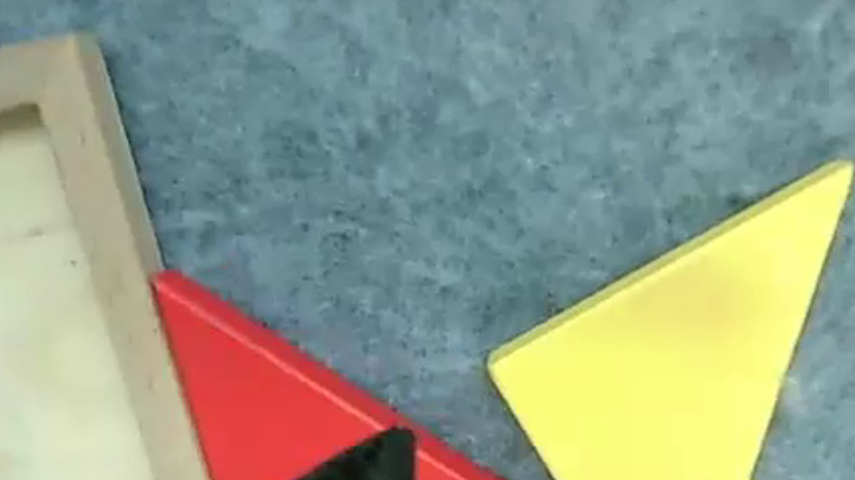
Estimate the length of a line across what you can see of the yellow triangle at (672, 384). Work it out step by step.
Real span ≈ 4.4 cm
Opposite edges: (525, 334), (768, 417)
Span in the image = √((768 - 525)² + (417 - 334)²) = 257 px
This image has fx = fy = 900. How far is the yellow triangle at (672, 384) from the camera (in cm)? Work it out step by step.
Depth = focal length · real span / span in the image = 900 · 4.4 / 257 = 15.4 cm
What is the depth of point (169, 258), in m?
0.164
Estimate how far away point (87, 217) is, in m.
0.153
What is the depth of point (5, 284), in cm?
16.4
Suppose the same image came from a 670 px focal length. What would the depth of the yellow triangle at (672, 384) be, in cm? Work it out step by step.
Depth = focal length · real span / span in the image = 670 · 4.4 / 257 = 11.5 cm
